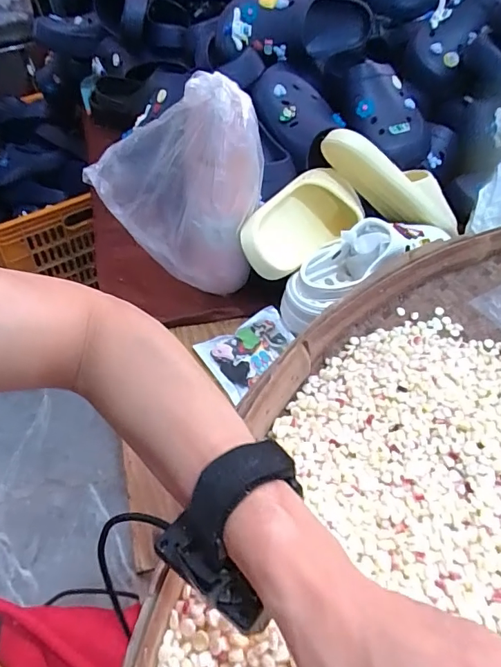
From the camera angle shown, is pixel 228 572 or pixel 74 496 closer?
pixel 228 572

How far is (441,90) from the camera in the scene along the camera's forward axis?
85.5 cm

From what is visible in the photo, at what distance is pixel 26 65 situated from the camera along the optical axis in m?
1.824

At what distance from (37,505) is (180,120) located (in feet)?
3.105

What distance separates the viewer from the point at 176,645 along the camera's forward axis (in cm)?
32.0

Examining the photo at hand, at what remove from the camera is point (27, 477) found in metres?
1.107

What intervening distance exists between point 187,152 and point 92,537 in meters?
0.848

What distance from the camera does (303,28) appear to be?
811 mm

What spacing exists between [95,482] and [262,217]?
2.551 ft

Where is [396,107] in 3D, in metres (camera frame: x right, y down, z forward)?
(0.230, -0.356, 0.730)

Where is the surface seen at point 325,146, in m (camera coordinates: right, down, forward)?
(0.098, -0.246, 0.609)

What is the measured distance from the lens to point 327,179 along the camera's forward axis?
1.997ft

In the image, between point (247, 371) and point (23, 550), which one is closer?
point (247, 371)

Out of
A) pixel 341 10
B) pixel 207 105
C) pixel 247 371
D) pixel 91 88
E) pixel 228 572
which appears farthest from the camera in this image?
pixel 91 88

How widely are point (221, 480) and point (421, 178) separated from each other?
536 mm

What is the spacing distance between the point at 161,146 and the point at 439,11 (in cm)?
63.4

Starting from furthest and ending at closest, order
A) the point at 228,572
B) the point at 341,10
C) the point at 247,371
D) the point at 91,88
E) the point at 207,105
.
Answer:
the point at 91,88, the point at 341,10, the point at 247,371, the point at 207,105, the point at 228,572

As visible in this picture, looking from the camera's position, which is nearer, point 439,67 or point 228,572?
point 228,572

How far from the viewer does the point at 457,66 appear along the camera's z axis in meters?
0.810

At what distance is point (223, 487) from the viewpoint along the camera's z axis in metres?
0.219

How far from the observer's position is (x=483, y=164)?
77.3 centimetres

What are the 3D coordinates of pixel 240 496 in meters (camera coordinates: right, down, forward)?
(-0.005, 0.073, 0.217)

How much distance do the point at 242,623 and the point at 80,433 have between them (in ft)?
3.333
